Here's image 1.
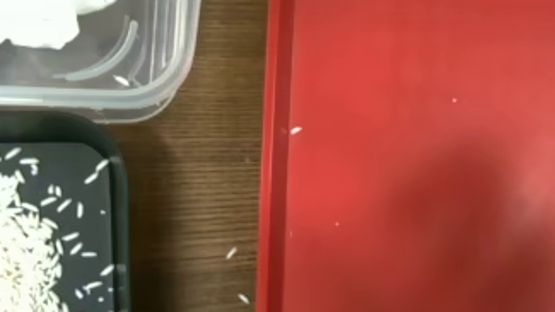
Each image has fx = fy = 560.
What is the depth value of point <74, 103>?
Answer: Around 252 millimetres
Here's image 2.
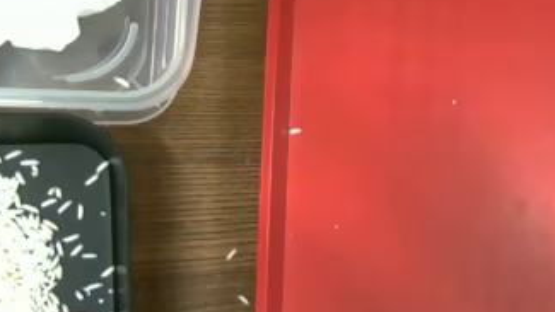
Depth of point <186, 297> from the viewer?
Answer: Around 268 millimetres
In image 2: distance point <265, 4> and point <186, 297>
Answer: Around 145 millimetres
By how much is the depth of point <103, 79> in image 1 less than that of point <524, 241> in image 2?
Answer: 44 millimetres
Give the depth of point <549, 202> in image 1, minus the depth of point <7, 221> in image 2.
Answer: 51 millimetres
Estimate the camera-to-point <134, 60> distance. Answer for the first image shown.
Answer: Around 258 millimetres
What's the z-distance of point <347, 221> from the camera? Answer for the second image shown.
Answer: Around 281 millimetres
